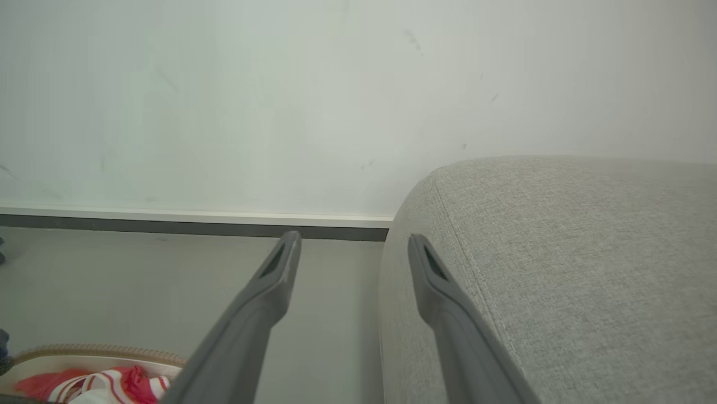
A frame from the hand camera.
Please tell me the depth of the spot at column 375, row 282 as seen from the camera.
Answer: 23.0 in
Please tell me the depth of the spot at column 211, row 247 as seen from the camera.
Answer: 25.5 in
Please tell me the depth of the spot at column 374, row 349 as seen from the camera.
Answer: 18.7 in
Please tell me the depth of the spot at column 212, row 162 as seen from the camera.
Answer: 22.3 in
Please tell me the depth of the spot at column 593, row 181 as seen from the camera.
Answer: 8.8 in
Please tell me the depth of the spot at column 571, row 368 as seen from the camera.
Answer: 4.8 in
